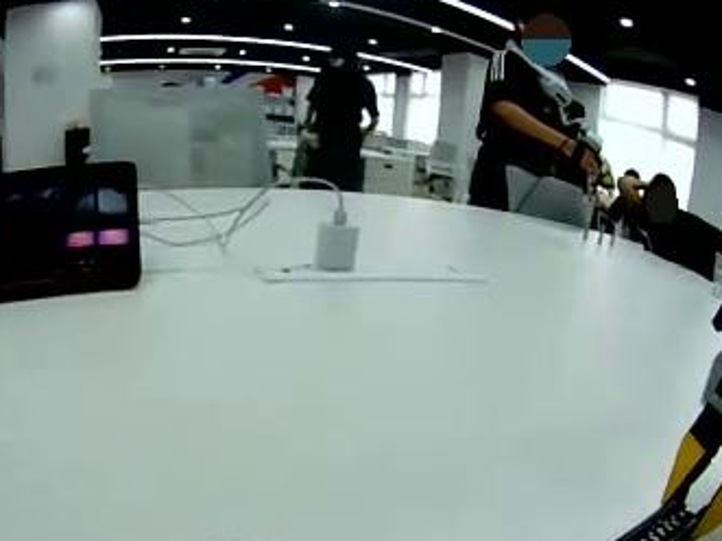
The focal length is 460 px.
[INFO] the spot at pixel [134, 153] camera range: 96.6 centimetres.
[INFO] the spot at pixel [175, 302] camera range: 39.4 centimetres.
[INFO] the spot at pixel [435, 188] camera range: 558.1 centimetres.
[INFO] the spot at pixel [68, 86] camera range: 364.4 centimetres.
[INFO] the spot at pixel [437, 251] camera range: 72.0 centimetres.
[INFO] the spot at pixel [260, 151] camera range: 111.9 centimetres.
